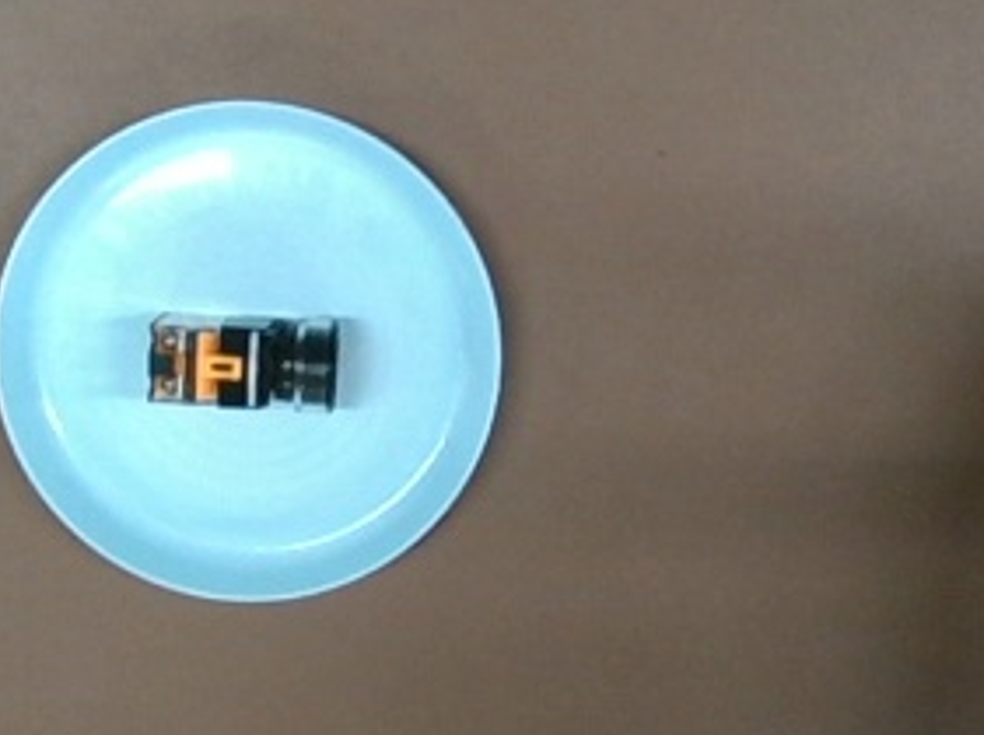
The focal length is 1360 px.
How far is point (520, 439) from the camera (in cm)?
52.9
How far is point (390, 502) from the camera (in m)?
0.520
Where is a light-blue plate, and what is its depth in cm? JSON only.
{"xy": [236, 208], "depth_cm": 49.8}
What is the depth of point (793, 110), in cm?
51.4
